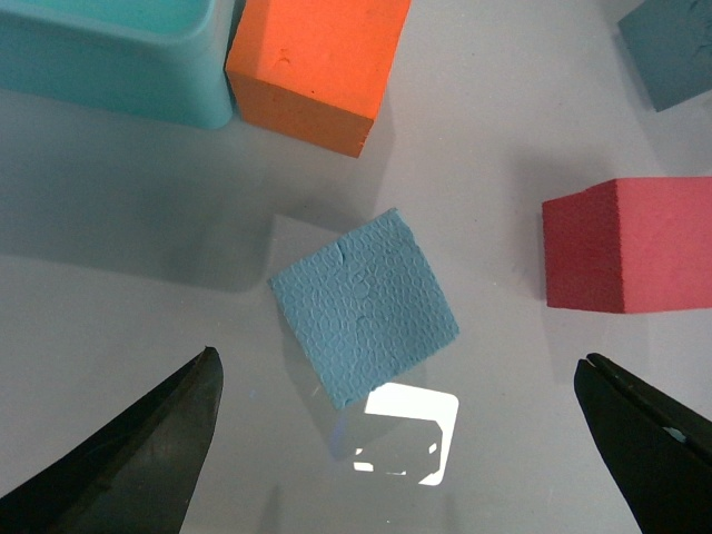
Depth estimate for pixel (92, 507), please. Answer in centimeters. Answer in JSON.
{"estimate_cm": 6.0}

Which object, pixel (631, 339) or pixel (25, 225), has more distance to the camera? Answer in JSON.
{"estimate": "pixel (631, 339)"}

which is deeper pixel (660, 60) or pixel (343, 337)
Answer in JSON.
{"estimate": "pixel (660, 60)"}

